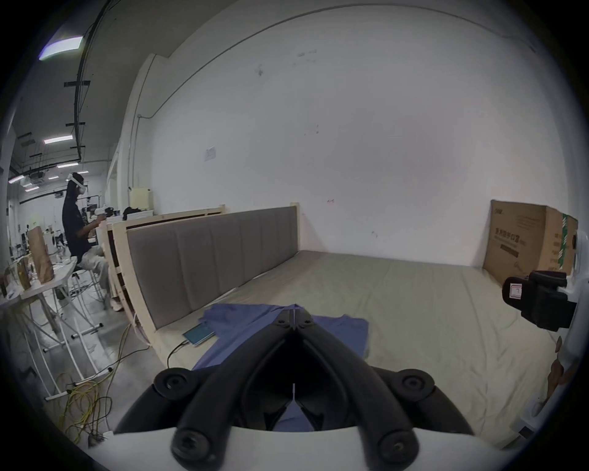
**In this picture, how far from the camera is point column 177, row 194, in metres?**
2.222 m

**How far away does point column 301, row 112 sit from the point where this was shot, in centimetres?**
118.9 cm

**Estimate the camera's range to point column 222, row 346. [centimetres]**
39.8 cm

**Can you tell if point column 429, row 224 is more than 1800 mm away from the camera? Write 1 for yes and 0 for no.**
0

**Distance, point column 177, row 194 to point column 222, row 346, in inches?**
102.4 in

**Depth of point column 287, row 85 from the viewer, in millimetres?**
1179 mm

